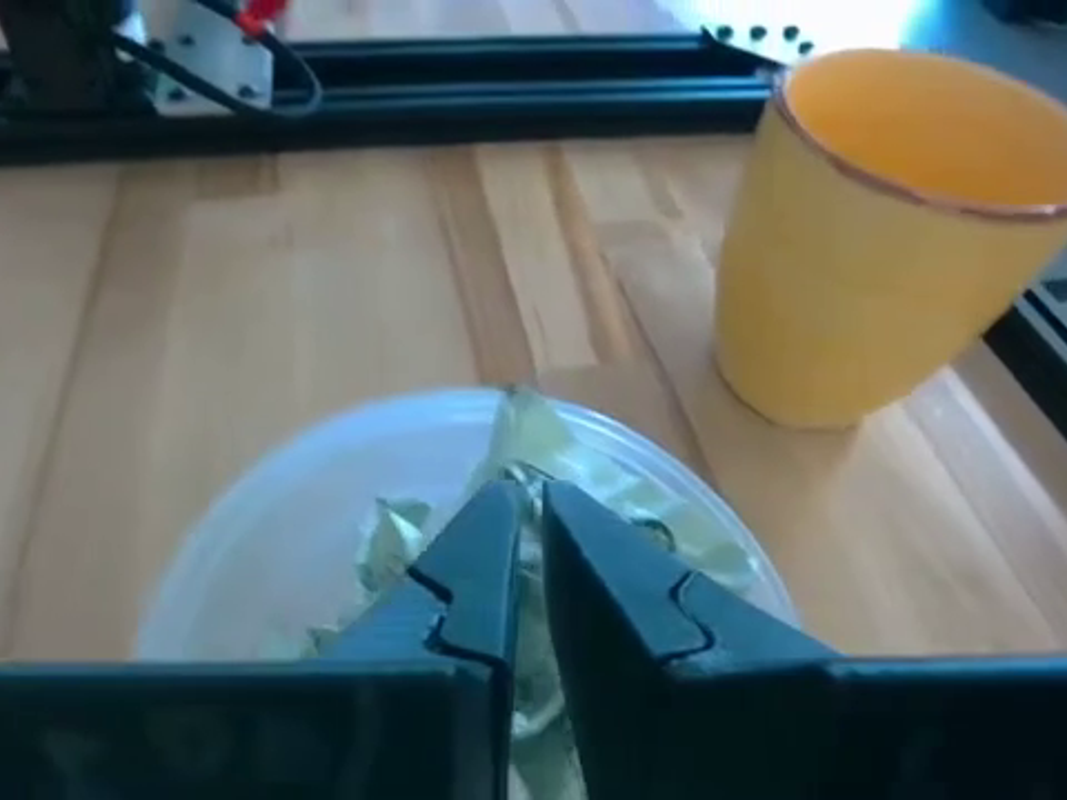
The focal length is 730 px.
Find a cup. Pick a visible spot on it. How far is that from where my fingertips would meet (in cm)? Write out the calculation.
Where the fingertips would meet: at (546, 520), depth ≈ 10.9 cm
Cup: at (941, 212), depth ≈ 16.9 cm
Forward = object depth − fingertip depth = 16.9 − 10.9 = 6.0 cm
Right of the fingertips ≈ 9.9 cm
Down from the fingertips ≈ -6.2 cm
Distance = √(forward² + right² + down²) = √(6.0² + 9.9² + (-6.2)²) = 13.1 cm
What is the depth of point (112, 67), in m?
0.317
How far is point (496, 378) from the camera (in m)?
0.263
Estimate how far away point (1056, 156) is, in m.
0.195
